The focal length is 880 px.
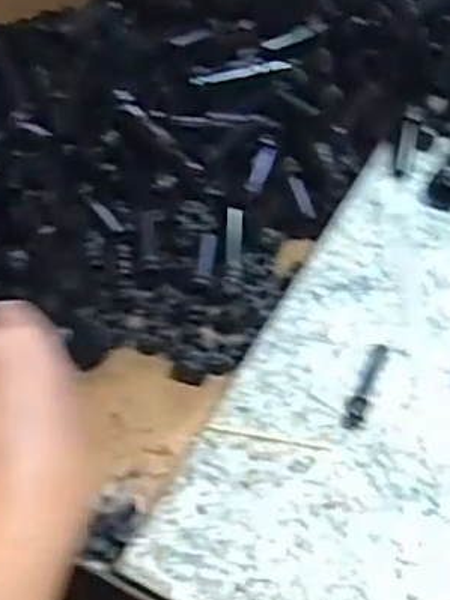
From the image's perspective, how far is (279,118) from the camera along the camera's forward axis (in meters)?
0.540

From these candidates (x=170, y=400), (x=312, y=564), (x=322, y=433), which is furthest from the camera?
(x=170, y=400)

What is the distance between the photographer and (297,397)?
41.9 cm

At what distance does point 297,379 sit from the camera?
0.426 m

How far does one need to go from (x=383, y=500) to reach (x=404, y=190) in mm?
192

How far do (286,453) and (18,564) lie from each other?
14.5 cm

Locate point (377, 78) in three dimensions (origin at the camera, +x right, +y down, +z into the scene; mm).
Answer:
(89, -130, 512)

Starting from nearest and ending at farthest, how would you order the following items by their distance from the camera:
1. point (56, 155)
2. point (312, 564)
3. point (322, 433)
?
point (312, 564) → point (322, 433) → point (56, 155)

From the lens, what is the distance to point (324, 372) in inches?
16.85

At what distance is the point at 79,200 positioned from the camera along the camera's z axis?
0.499 metres

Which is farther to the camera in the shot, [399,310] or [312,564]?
[399,310]

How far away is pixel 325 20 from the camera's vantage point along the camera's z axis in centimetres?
54.2

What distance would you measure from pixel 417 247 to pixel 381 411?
108 mm

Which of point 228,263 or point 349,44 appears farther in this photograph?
point 349,44

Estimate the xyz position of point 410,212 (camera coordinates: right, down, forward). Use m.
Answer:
(0.103, -0.049, 0.488)

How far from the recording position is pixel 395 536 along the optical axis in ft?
1.227

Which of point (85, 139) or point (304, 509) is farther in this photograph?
point (85, 139)

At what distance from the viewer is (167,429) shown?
44.3 cm

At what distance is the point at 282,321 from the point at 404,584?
0.476 ft

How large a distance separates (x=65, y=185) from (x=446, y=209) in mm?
214

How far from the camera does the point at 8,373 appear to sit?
0.326 meters

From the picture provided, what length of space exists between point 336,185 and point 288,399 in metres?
0.133

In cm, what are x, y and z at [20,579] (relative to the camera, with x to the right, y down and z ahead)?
(-6.8, 9.3, 29.6)
